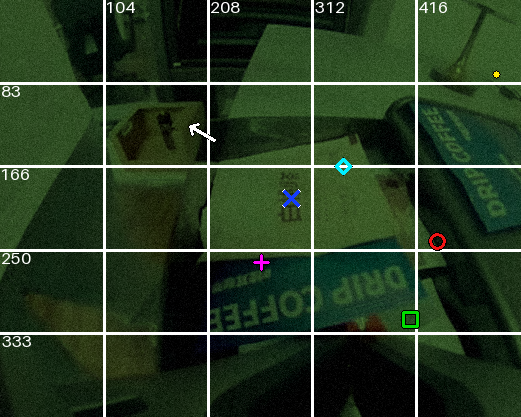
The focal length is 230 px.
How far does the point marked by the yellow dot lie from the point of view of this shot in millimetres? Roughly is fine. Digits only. 577
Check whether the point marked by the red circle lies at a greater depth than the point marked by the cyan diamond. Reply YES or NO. NO
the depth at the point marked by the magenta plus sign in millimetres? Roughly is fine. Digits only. 107
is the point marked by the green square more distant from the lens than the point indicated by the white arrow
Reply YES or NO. NO
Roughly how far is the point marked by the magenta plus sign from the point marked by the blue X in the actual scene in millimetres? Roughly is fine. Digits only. 35
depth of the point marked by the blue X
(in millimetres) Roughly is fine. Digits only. 117
